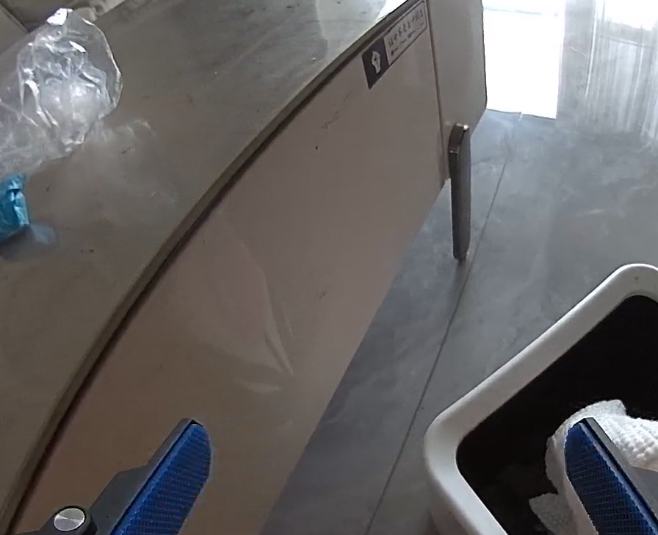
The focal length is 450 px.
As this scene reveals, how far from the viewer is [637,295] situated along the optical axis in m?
0.24

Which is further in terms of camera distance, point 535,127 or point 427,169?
point 535,127

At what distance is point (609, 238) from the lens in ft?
1.95

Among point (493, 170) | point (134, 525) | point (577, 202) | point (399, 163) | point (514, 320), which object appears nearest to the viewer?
point (134, 525)

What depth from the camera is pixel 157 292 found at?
7.29 inches

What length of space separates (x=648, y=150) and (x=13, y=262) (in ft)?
3.10

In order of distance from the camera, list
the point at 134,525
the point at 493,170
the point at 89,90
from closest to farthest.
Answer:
the point at 134,525 → the point at 89,90 → the point at 493,170

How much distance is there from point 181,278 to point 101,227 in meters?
0.05

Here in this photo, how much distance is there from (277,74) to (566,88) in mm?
878

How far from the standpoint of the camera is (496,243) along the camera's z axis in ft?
2.11

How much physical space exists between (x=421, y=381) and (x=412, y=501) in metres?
0.15

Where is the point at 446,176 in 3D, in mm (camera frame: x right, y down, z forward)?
(133, -107, 502)

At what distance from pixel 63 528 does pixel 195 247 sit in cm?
14.8

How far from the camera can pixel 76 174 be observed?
0.25 meters

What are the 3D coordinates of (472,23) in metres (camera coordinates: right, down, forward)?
(0.153, -0.281, 0.444)

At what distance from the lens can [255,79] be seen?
260mm

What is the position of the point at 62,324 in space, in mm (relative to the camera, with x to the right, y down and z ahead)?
(-117, 22, 172)

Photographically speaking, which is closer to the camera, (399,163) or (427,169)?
(399,163)

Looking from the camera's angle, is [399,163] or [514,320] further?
[514,320]

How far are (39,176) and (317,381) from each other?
26.8cm

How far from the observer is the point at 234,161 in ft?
0.68

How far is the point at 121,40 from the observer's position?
460 millimetres

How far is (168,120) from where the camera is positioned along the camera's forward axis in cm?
25.6
